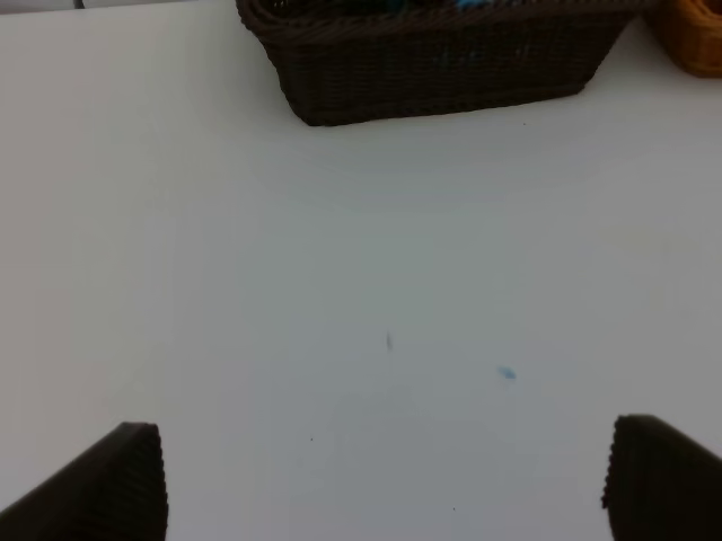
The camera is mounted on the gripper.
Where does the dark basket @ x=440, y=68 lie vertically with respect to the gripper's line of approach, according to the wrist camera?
17 mm up.
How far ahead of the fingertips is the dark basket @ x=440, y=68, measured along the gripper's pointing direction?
431 mm.
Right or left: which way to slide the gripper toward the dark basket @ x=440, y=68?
Right.
